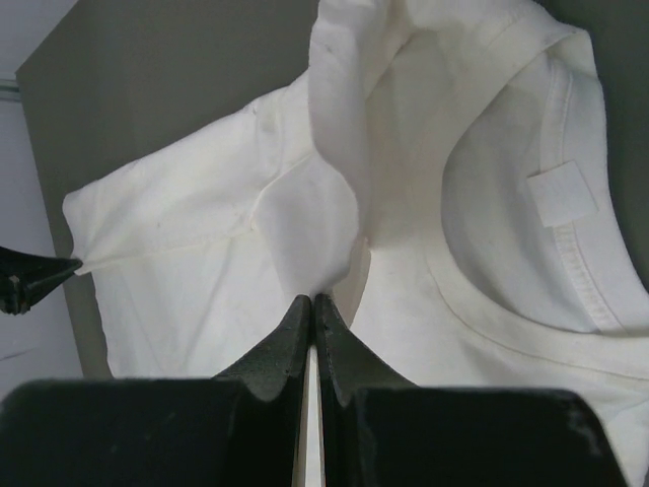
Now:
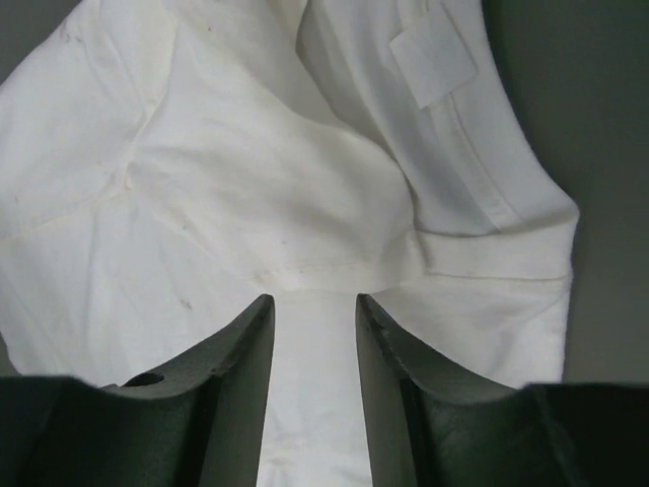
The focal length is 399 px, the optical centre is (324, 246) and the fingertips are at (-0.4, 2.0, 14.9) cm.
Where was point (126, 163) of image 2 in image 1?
[253, 208]
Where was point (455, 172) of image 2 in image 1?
[568, 280]
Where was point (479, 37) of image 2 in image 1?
[602, 187]
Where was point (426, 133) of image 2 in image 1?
[546, 245]
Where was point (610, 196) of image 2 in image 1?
out of view
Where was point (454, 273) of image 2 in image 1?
[556, 359]
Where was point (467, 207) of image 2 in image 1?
[575, 308]
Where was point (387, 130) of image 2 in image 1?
[514, 238]
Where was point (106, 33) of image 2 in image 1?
[278, 111]
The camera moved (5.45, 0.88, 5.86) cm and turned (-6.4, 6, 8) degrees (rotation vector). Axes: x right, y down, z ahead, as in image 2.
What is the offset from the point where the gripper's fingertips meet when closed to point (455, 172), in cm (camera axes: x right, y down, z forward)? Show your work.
Same point in image 1: (568, 280)
Lens distortion: small
Without the rotation = (568, 280) rotated by (6.4, -6, -8) degrees = (513, 205)
Parallax in x = 513 - 455 = 58 px
Pixels from centre = 513 - 324 = 189 px
Depth = (focal length · move right - pixels from centre · move ahead) / parallax = (399 · 5.45 - 189 · 5.86) / 58 = (2174.55 - 1107.54) / 58 = 1067.01 / 58 = 18.4 cm
Right of the camera = (x - centre x) · depth / focal length = (455 - 324) · 18.4 / 399 = 6.0 cm
Down from the camera = (y - centre y) · depth / focal length = (172 - 246) · 18.4 / 399 = -3.4 cm
Offset = (right, down, depth) - fingertips = (6.0, -3.4, 18.4) - (-0.4, 2.0, 14.9) = (6.4, -5.4, 3.5) cm
Would the fingertips close on that exact spot? no
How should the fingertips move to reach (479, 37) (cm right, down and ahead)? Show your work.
Same point in image 1: (602, 187)
Lens distortion: small
Without the rotation = (602, 187) rotated by (6.4, -6, -8) degrees = (537, 112)
Parallax in y = 112 - 37 = 75 px
Pixels from centre = 112 - 246 = -134 px
Depth = (focal length · move down - pixels from centre · move ahead) / parallax = (399 · 0.88 - (-134) · 5.86) / 75 = (351.12 - (-785.24)) / 75 = 1136.36 / 75 = 15.2 cm
Right of the camera ≈ 6.0 cm
Down from the camera ≈ -8.1 cm
Offset = (right, down, depth) - fingertips = (6.0, -8.1, 15.2) - (-0.4, 2.0, 14.9) = (6.4, -10.1, 0.3) cm
Would the fingertips close on that exact spot? no
